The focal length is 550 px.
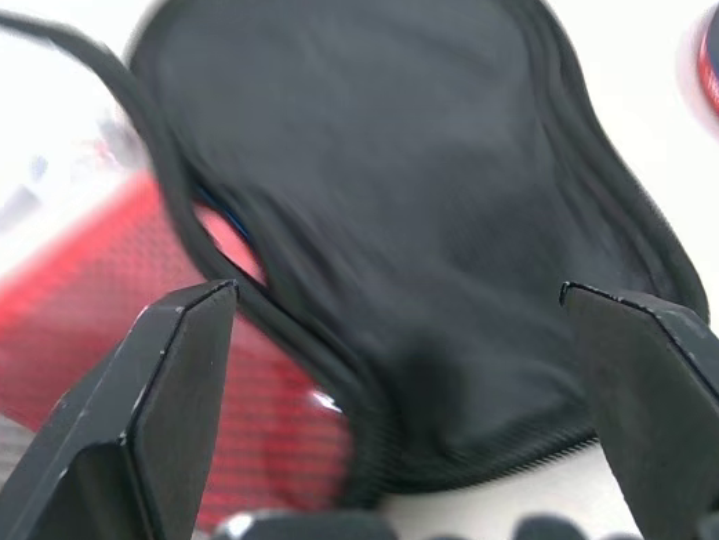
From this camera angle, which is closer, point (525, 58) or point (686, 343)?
point (686, 343)

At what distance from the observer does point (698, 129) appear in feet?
0.734

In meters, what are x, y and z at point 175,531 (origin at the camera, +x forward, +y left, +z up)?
(0.070, 0.023, -0.033)

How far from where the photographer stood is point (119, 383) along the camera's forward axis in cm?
6.5

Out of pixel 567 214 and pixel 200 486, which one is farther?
pixel 567 214

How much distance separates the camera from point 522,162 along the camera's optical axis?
0.210 meters

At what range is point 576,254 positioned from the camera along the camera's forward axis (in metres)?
0.186

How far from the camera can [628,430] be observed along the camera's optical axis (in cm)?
8.3

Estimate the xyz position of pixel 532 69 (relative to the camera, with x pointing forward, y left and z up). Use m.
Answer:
(0.238, -0.076, 0.088)

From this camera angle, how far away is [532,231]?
0.628 feet

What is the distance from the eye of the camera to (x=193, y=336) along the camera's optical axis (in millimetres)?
77

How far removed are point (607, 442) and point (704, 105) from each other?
20.4cm

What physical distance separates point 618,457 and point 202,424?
6.4 centimetres

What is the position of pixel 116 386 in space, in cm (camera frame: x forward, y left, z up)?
(6.5, 2.9, -1.4)

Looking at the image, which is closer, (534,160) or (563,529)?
(563,529)

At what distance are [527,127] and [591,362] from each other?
5.77 inches

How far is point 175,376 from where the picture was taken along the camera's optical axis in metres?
0.070

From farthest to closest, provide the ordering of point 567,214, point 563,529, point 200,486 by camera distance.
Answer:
point 567,214, point 200,486, point 563,529

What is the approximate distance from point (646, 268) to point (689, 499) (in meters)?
0.128

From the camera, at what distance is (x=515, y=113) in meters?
0.226

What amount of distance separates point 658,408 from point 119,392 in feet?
0.228

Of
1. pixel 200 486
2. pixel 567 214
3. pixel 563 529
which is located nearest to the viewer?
pixel 563 529
